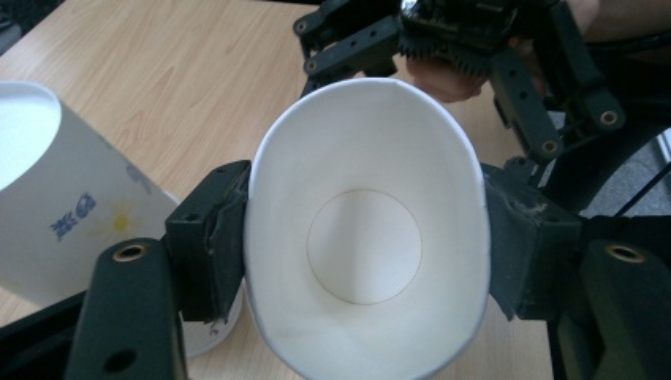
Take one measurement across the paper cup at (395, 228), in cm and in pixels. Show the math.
Physical size ≈ 6.4 cm
Opposite edges: (246, 228), (488, 228)
Size in the image = 488 - 246 = 242 px
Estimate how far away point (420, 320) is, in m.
0.097
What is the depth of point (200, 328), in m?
0.200
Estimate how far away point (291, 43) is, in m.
0.413
